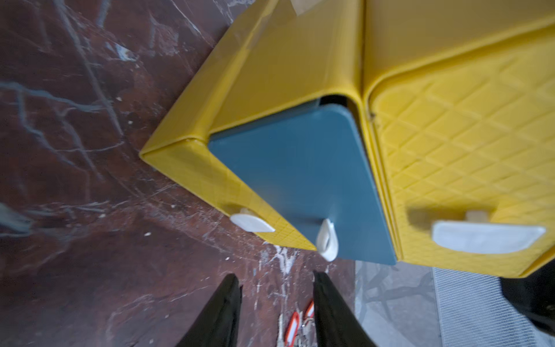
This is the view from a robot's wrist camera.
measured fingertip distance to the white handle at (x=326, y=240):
4.6 cm
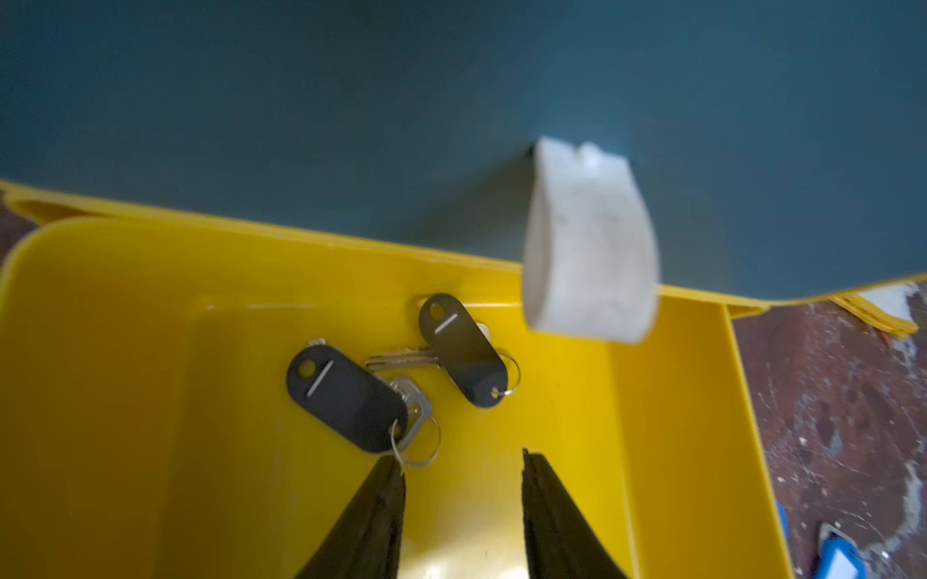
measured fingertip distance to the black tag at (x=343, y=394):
5.4 cm
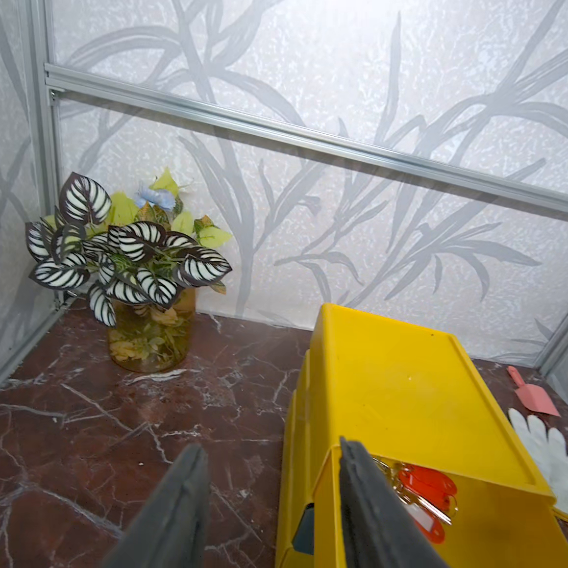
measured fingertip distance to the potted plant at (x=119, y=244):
33.6 cm
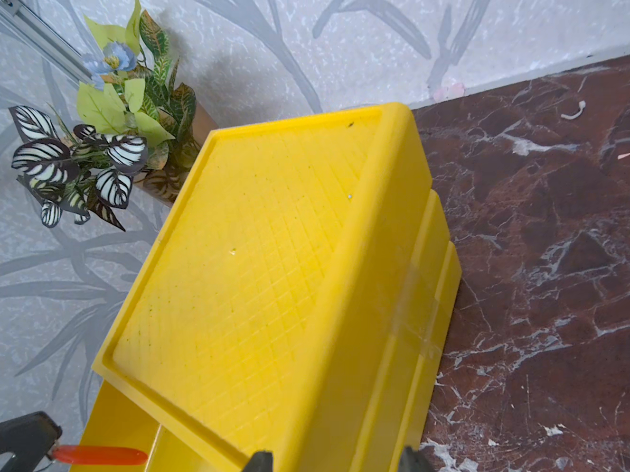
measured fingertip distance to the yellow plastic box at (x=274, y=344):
8.0 cm
